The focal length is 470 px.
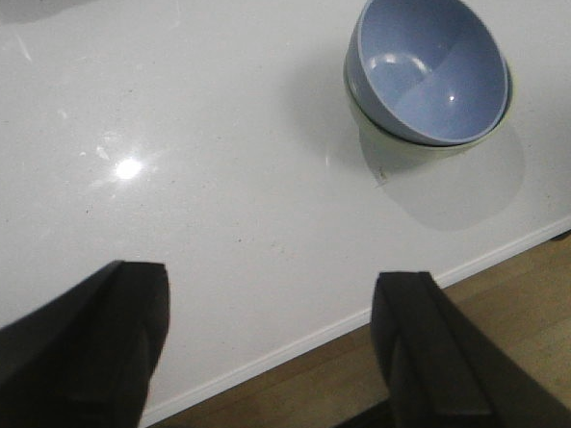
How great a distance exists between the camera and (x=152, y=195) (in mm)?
387

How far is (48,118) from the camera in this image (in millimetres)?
412

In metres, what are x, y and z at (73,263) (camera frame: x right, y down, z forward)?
(-0.162, 0.037, 0.364)

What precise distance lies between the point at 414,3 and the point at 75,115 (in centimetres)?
30.5

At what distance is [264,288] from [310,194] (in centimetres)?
8.6

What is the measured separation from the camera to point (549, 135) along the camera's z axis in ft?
1.363

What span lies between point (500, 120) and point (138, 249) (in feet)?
0.967

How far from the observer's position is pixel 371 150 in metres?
0.406

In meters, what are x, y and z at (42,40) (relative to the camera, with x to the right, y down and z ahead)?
(-0.232, -0.166, 0.444)

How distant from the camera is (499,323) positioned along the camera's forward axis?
110.6cm

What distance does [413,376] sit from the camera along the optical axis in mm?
84

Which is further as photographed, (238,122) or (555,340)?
(555,340)

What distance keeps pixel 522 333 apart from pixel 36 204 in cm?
106.6

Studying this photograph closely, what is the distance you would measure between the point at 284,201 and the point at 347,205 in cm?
5.1

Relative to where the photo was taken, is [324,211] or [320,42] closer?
[324,211]

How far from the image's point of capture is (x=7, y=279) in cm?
35.9

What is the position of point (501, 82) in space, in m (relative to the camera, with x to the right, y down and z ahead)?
(0.172, -0.105, 0.376)

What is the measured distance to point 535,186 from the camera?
39.6 centimetres

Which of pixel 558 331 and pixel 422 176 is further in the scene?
pixel 558 331

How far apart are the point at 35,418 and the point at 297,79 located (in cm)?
39.5

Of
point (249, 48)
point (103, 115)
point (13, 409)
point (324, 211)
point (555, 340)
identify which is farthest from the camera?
point (555, 340)

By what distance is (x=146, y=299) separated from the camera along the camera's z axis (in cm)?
9.8

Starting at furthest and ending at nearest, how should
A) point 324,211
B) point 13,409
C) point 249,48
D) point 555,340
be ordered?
point 555,340
point 249,48
point 324,211
point 13,409
